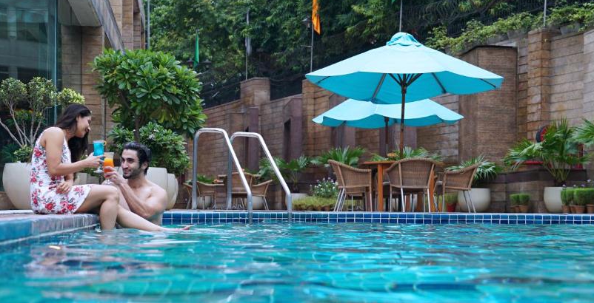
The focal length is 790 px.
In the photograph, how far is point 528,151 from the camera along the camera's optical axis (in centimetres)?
1241

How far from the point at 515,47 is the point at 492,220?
676cm

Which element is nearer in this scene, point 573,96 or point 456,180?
point 456,180

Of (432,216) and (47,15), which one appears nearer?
(432,216)

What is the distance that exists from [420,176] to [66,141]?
225 inches

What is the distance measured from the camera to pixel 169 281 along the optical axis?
2.81 m

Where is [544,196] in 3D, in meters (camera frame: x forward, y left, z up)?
(12.39, -3.88, -0.72)

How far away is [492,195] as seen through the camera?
1398cm

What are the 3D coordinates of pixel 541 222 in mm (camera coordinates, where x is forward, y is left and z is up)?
(9021, -2791, -809)

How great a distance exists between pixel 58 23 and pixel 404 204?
217 inches

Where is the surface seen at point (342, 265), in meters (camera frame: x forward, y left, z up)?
(3.55, -0.20, -0.51)

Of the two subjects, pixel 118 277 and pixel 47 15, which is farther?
pixel 47 15

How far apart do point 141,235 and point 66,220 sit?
60cm

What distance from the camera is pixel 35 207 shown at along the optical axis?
5.61m

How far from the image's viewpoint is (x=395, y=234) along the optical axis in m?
6.26

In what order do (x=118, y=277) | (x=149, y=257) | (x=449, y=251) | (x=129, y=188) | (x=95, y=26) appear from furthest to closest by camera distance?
1. (x=95, y=26)
2. (x=129, y=188)
3. (x=449, y=251)
4. (x=149, y=257)
5. (x=118, y=277)

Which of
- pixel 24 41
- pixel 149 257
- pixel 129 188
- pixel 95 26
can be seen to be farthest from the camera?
pixel 95 26

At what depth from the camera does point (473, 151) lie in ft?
48.4

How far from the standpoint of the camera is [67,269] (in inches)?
123

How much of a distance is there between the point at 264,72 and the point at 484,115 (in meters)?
14.1

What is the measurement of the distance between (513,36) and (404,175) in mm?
6642

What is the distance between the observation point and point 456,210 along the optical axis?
14.5 meters

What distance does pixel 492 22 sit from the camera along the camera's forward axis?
693 inches
